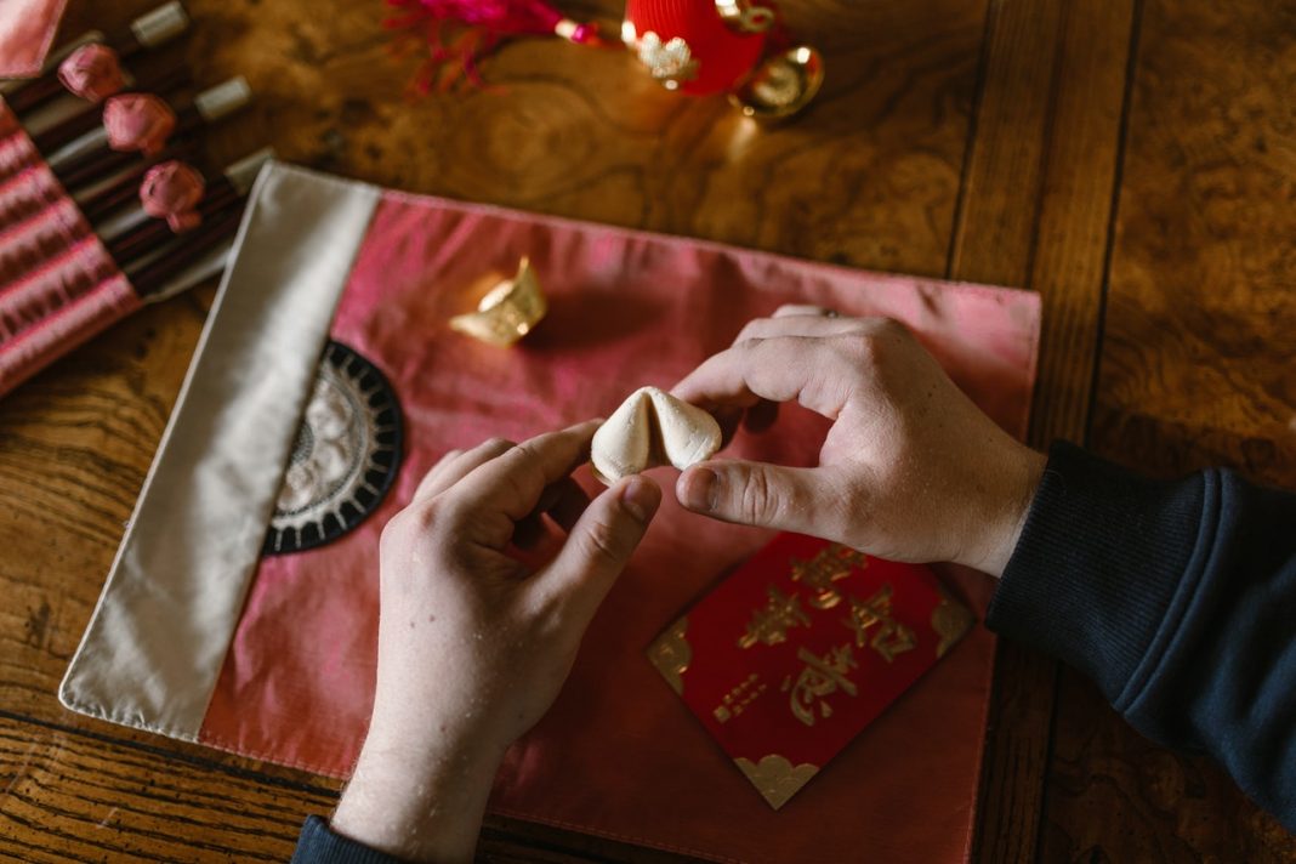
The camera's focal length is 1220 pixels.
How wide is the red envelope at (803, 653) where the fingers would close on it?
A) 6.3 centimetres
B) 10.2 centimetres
B)
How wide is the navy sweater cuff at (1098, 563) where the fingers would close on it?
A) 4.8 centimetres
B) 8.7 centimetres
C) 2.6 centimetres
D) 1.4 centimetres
B)
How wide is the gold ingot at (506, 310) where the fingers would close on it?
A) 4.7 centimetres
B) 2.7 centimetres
A)
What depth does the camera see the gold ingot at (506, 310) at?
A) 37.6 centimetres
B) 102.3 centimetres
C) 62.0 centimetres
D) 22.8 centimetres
C)
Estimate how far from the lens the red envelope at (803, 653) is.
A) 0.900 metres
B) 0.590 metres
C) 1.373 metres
B)
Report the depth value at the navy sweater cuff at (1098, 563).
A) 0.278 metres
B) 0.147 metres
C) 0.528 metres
C)
